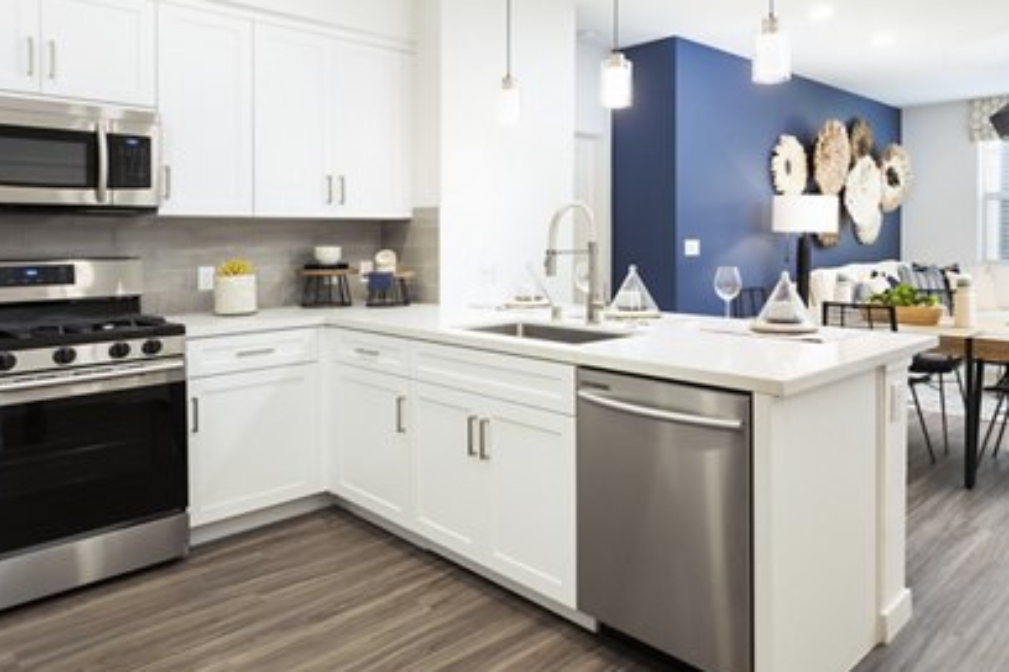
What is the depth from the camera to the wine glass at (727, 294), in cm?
292.0
